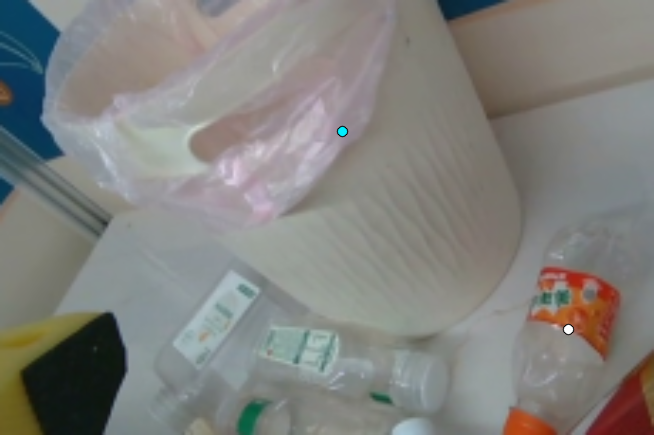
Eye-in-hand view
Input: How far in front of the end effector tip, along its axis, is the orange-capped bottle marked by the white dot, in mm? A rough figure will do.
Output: Around 187mm forward.
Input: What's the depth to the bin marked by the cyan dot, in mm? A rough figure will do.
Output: 277mm or so.
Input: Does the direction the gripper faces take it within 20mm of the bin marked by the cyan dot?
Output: no
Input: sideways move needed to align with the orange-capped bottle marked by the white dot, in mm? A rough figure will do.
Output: 113mm right or so.
